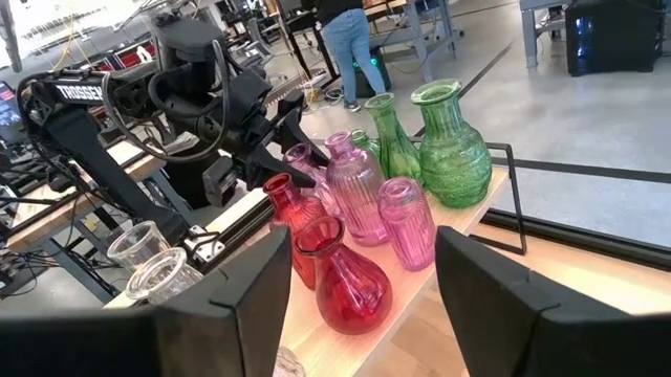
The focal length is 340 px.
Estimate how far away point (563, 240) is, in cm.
45.7
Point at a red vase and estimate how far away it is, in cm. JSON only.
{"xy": [352, 282], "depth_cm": 28.4}
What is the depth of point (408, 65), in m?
4.007
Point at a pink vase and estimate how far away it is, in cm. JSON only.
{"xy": [404, 205], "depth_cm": 31.0}
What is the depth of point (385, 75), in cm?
352.7
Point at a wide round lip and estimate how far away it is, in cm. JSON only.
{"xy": [434, 92], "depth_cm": 33.6}
